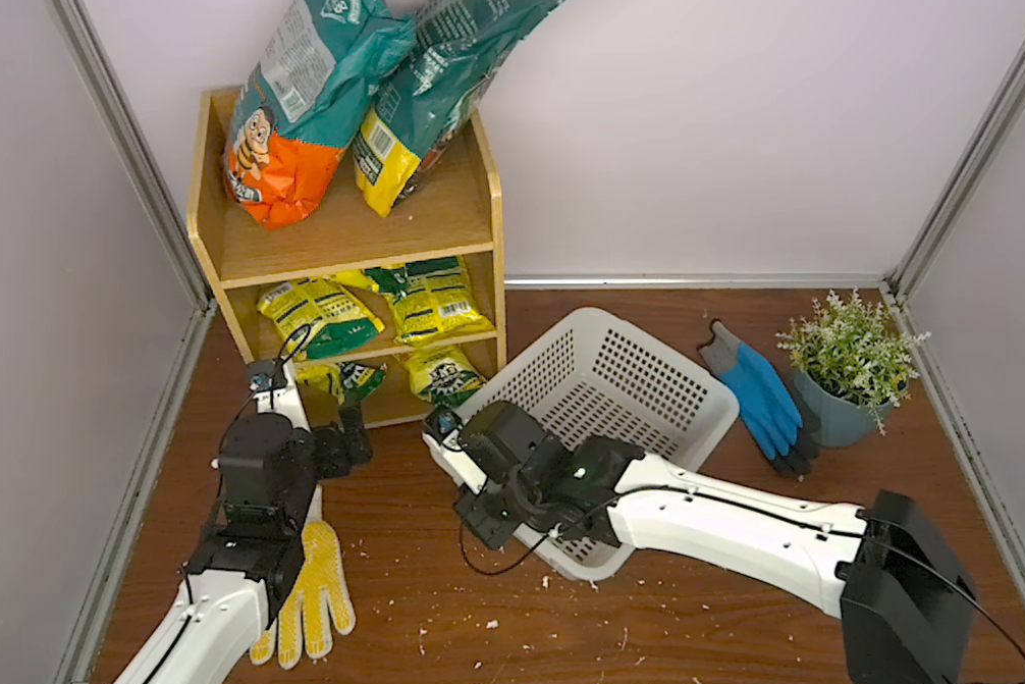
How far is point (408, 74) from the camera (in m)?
0.77
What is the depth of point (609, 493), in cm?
58.2
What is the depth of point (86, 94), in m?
0.97
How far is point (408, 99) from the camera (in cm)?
77.6
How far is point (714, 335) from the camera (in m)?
1.11
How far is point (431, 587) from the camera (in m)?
0.90
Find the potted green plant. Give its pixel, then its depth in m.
(853, 364), 0.914 m
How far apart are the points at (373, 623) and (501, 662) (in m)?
0.16
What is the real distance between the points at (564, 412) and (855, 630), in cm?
60.9
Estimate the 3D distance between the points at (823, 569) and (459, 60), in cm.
57.8
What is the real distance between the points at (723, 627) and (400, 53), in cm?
73.0
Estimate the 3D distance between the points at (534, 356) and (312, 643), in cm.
44.5
